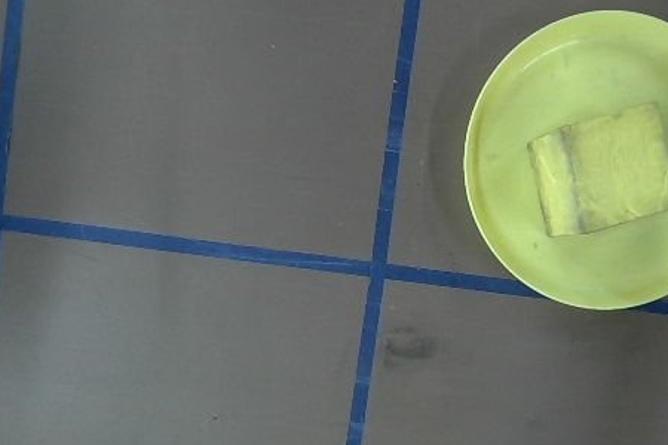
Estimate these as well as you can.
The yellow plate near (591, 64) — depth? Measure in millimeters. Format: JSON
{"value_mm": 436}
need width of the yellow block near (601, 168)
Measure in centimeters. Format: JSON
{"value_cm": 7.4}
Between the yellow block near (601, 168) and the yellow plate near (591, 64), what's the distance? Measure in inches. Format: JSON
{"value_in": 3.7}
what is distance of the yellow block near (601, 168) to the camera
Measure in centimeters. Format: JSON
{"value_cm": 38.3}
